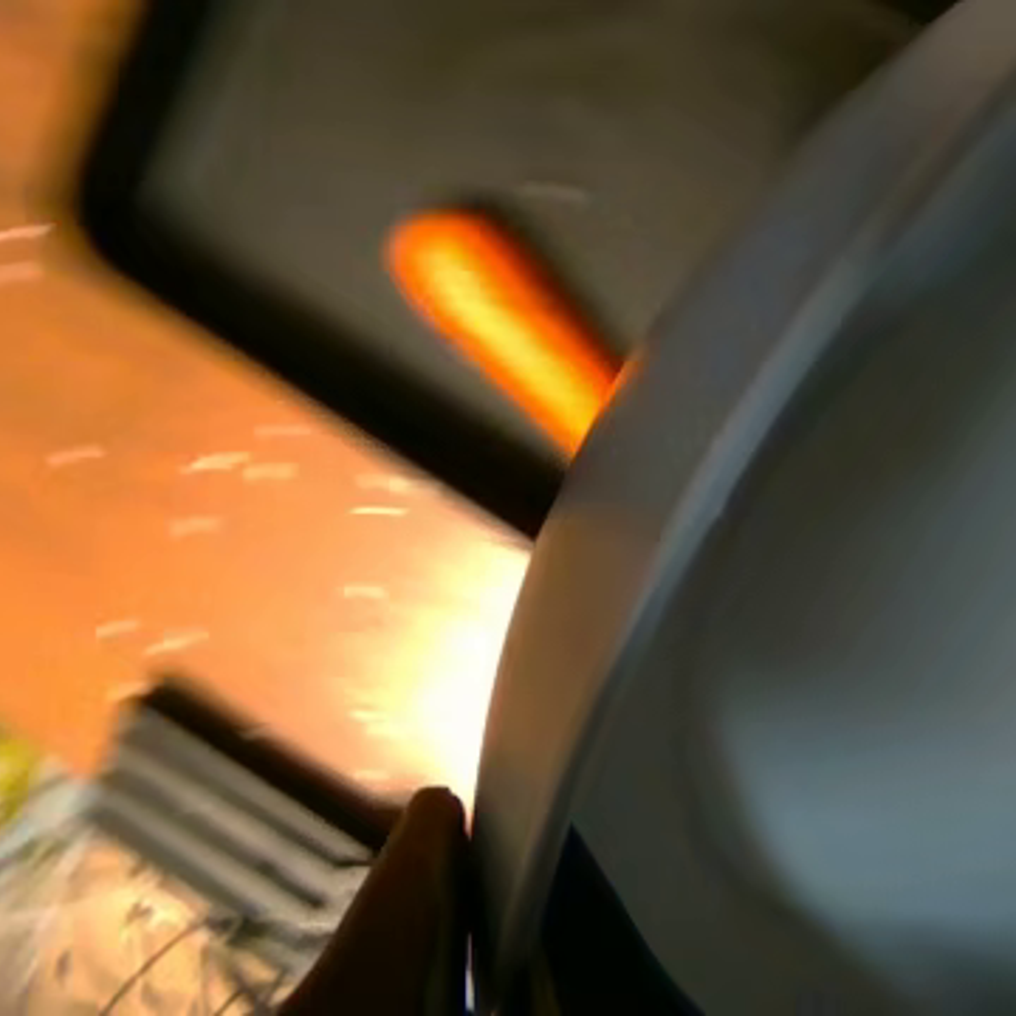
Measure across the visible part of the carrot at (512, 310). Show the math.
Actual size ≈ 3.6 cm
Endpoints: (469, 356), (547, 275)
Size in the image = √((547 - 469)² + (356 - 275)²) = 112 px
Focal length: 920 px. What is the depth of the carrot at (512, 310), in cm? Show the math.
Distance = focal length × actual size / size in the image = 920 × 3.6 / 112 = 29.6 cm
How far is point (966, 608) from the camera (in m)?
0.116
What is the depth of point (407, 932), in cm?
6.4
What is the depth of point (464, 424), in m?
0.305
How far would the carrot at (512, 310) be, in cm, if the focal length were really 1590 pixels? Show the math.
Distance = focal length × actual size / size in the image = 1590 × 3.6 / 112 = 51.1 cm
